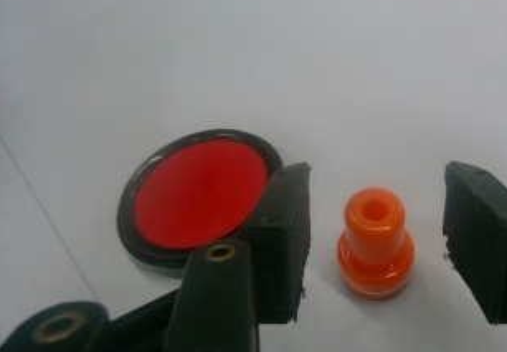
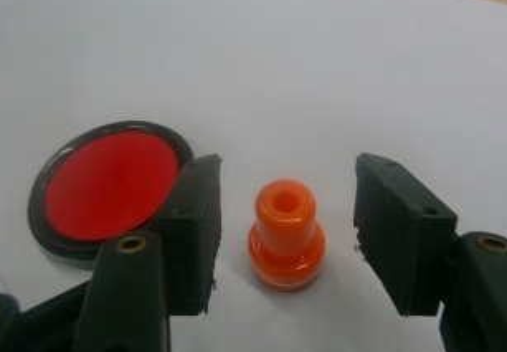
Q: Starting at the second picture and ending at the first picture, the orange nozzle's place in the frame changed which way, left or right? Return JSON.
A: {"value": "right"}
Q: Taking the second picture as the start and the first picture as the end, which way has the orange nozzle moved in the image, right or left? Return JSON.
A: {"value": "right"}
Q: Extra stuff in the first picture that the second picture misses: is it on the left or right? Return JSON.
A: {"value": "left"}
